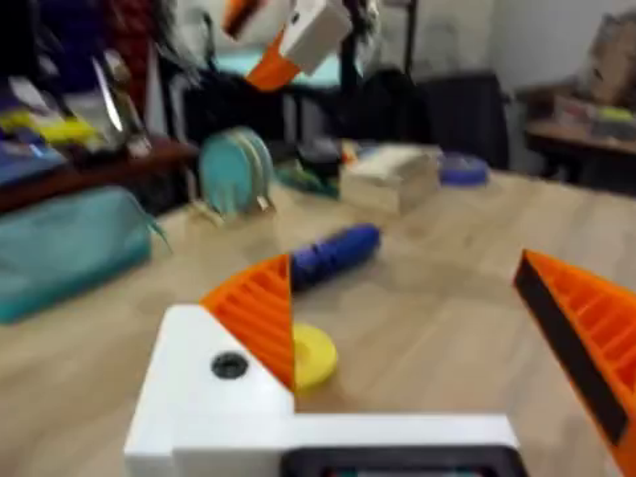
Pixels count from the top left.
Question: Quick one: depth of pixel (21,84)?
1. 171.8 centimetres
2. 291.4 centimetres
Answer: 1.

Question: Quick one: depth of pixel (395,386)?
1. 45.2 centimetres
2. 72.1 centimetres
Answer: 1.

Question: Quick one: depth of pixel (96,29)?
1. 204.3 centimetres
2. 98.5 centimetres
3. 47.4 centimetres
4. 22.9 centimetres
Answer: 1.

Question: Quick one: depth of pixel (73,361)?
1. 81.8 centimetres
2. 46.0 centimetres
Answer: 2.

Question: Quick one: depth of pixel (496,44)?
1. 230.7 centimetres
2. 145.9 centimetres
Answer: 1.

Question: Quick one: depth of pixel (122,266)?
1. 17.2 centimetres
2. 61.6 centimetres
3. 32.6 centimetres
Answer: 2.

